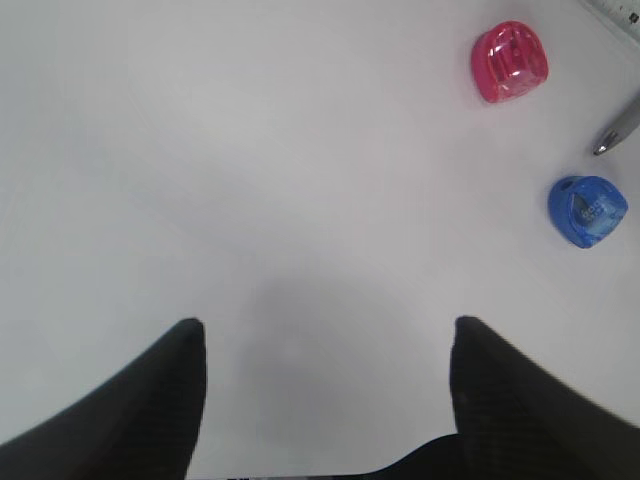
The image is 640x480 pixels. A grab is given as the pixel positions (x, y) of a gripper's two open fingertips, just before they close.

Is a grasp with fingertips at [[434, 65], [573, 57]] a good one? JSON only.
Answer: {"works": true}

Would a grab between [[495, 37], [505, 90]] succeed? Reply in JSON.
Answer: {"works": false, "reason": "too_narrow"}

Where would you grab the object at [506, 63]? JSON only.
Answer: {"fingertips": [[484, 9], [520, 114]]}

